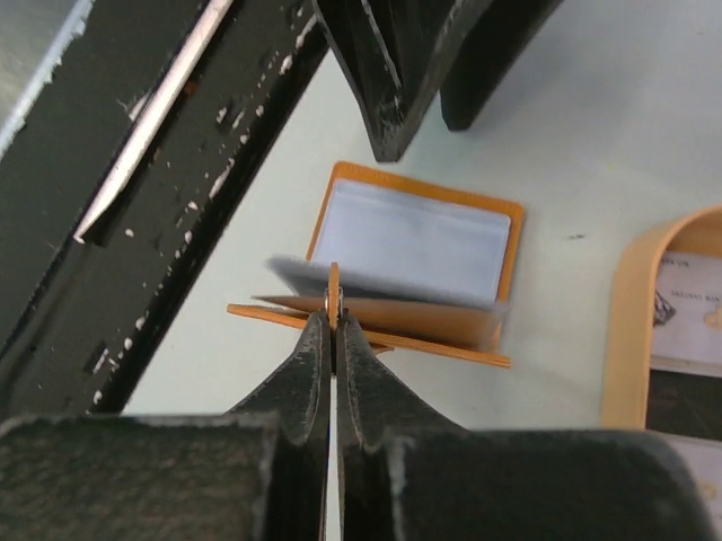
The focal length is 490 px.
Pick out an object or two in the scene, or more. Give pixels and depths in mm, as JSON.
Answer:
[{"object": "oval orange rimmed tray", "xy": [630, 316], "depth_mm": 231}]

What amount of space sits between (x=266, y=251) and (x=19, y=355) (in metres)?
0.148

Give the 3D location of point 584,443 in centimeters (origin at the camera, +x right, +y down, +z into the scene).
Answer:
(1.5, 1.2, 3.3)

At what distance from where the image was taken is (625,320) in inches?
9.28

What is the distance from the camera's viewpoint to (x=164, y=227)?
10.38 inches

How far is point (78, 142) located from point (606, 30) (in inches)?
11.80

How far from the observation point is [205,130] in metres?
0.268

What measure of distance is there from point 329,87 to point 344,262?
0.324 feet

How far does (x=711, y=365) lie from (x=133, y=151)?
0.321m

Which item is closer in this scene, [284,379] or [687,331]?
[284,379]

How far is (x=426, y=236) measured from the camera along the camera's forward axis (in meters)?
0.264

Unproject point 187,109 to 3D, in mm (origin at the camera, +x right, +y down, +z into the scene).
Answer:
(-98, -90, 268)

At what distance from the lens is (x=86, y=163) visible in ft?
0.861

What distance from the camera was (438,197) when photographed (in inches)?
10.45

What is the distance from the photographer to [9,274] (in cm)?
25.8

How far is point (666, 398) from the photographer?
0.812 ft

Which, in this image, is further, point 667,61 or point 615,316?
point 667,61
